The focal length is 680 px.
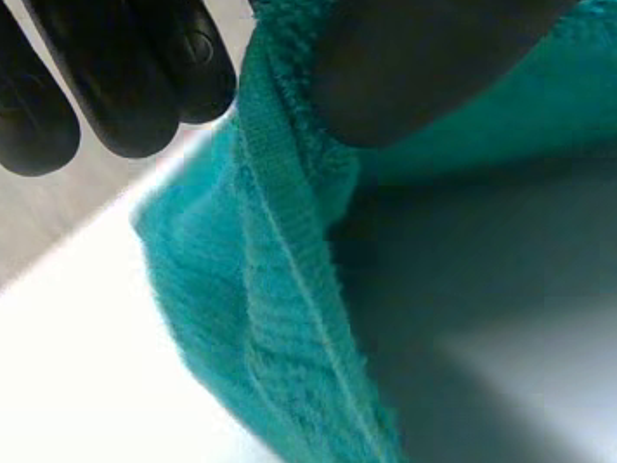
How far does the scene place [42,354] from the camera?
42.6 cm

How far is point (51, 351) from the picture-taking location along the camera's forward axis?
424 millimetres

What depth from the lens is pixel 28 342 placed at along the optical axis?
456 millimetres

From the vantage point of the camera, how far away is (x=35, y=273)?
573mm

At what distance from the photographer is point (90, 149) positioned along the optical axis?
0.591 metres

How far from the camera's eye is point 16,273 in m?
0.594

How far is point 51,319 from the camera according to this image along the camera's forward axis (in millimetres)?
461

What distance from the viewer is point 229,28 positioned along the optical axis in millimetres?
608

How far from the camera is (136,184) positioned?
609 mm
